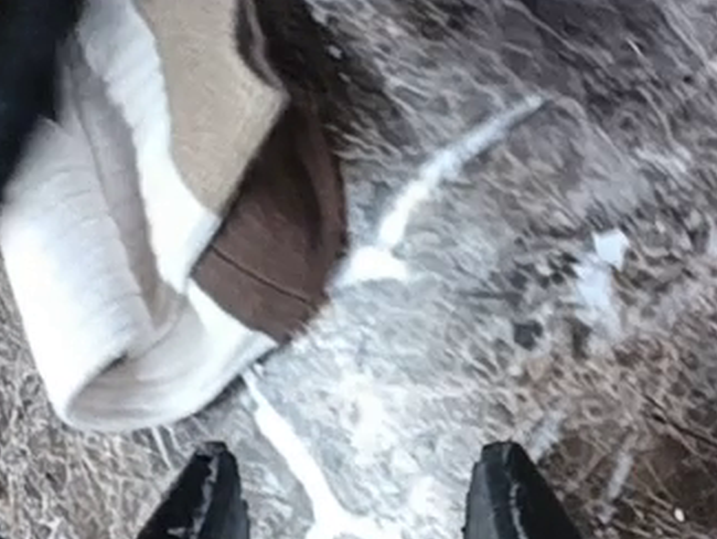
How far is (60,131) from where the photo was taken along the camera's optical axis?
0.535 ft

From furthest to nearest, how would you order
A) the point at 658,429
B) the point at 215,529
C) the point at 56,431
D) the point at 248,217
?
the point at 56,431
the point at 248,217
the point at 658,429
the point at 215,529

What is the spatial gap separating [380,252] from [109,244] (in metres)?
0.055

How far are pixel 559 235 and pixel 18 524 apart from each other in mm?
158

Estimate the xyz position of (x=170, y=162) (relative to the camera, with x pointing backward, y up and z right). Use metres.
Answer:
(-0.149, 0.021, -0.038)

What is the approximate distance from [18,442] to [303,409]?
0.280 ft

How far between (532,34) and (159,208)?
0.271ft

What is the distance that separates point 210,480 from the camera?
0.233ft

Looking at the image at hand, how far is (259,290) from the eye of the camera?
15.4cm

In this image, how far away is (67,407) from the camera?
0.466ft

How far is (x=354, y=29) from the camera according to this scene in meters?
0.153

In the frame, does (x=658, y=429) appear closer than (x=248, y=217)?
Yes

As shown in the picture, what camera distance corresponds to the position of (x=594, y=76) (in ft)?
0.447

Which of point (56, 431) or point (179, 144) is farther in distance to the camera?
point (56, 431)

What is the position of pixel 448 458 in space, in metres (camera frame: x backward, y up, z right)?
(-0.146, -0.037, 0.018)

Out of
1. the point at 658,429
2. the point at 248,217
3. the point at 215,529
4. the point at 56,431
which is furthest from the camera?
the point at 56,431

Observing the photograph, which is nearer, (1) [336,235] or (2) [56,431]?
(1) [336,235]

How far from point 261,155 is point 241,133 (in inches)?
0.65

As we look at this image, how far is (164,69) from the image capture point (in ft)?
0.513

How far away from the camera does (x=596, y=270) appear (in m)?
0.136

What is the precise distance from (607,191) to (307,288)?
0.207ft

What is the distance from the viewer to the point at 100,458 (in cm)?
17.5

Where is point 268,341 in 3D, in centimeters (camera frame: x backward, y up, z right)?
(-15.7, -1.5, -1.9)
